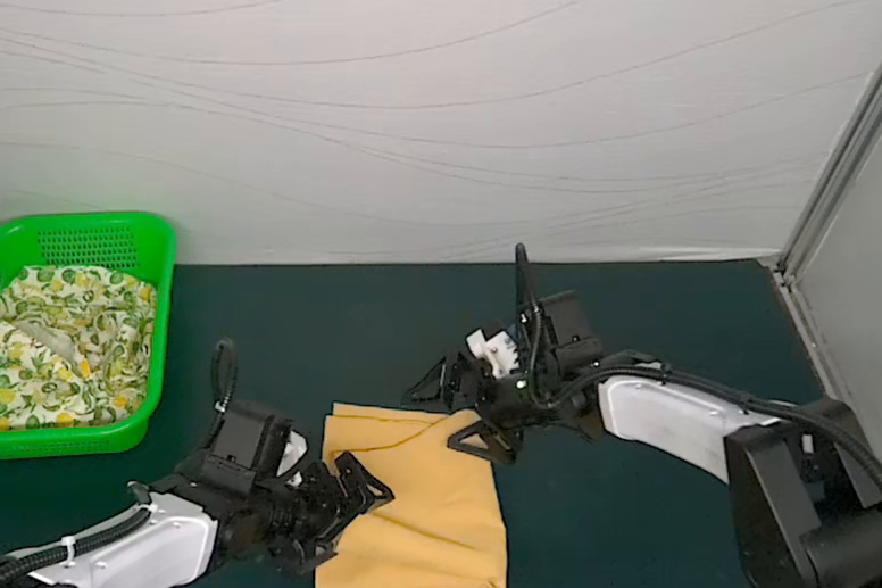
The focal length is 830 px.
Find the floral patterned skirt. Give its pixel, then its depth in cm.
(60, 346), 108.7 cm
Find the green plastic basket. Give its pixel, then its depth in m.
(143, 247), 1.191 m
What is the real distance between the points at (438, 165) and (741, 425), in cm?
65.9
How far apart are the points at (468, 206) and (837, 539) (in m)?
0.75
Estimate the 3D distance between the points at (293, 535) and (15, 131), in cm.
66.9
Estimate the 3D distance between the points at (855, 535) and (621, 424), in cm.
20.8
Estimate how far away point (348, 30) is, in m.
0.96
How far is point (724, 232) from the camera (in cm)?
123.9
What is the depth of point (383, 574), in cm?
90.5
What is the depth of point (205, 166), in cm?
112.4
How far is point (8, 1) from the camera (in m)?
0.95
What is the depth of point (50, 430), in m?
1.03
